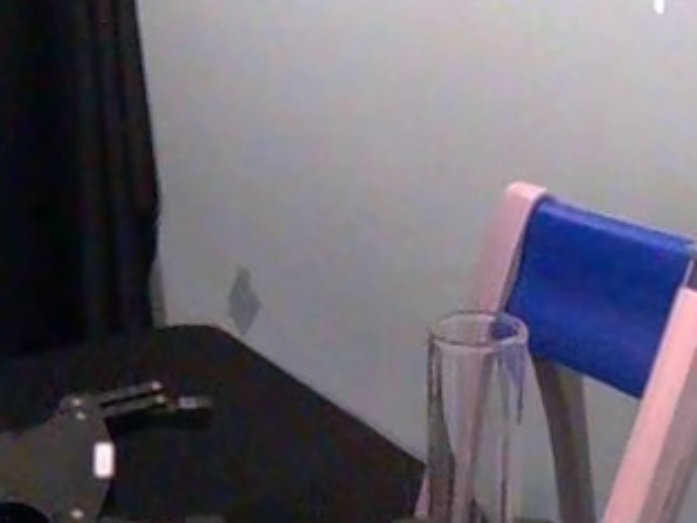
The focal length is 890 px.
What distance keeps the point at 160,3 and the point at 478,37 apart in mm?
489

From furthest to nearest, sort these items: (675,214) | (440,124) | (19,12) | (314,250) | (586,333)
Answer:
(19,12) → (314,250) → (440,124) → (675,214) → (586,333)

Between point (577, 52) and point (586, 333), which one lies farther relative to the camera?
point (577, 52)

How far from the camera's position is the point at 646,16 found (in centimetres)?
46.4

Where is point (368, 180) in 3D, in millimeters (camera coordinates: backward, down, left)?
(-710, -65, -17)

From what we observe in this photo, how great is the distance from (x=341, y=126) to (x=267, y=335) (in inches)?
10.30

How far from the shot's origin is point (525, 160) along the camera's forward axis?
0.559m

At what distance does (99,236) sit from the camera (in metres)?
1.037

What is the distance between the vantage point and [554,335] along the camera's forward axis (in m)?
0.396

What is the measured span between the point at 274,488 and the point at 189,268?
1.342 ft

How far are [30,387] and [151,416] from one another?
0.395 meters

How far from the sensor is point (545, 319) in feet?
1.318

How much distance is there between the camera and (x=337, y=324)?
78.9 centimetres

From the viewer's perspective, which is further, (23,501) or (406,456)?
(406,456)

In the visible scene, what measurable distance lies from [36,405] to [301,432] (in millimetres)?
241

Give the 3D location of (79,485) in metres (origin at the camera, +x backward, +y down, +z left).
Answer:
(-0.431, 0.107, 0.127)

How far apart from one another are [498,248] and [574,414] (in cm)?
11.6

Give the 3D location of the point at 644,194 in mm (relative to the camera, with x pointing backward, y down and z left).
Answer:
(-487, -38, -168)

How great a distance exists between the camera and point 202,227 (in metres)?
0.972

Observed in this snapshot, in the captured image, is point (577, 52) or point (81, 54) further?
point (81, 54)

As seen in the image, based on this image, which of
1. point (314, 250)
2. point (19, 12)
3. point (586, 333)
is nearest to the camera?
point (586, 333)

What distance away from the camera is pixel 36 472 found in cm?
43.3

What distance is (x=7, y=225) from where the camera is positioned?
39.95 inches
